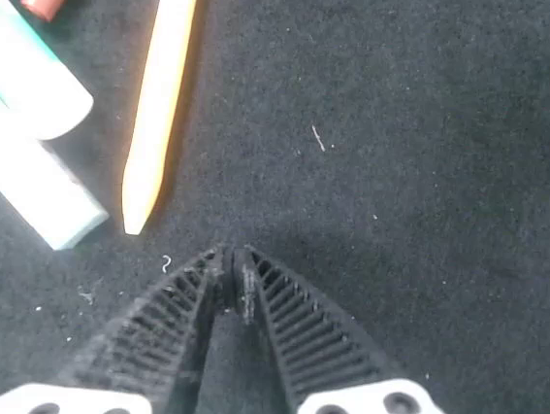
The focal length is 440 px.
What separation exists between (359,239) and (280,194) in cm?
3.1

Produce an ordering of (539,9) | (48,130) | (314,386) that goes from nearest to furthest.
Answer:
1. (314,386)
2. (48,130)
3. (539,9)

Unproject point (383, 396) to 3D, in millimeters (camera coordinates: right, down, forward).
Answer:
(19, 33, 78)

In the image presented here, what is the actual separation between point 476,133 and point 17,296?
0.531 feet

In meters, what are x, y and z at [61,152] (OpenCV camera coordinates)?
(-0.068, -0.017, 0.138)

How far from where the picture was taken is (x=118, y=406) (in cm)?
7.3

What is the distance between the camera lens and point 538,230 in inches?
6.31

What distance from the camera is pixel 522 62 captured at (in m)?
0.165

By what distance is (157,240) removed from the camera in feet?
0.461

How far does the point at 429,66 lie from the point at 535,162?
52 mm

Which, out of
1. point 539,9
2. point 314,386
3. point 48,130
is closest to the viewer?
point 314,386

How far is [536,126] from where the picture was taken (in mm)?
163

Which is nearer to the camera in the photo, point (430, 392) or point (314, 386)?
point (314, 386)

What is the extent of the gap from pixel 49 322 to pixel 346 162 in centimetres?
10.8

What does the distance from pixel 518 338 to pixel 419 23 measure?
0.116 metres

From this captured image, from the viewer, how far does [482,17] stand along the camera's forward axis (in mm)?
164

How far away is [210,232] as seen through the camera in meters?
0.143

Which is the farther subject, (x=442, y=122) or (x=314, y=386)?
(x=442, y=122)

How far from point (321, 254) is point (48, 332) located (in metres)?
0.089

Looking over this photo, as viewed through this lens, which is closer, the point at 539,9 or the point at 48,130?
the point at 48,130

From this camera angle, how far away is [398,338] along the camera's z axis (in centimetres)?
15.0

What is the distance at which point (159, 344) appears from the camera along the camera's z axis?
0.302 ft

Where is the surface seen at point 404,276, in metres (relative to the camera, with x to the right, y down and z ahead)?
(0.044, 0.024, 0.152)
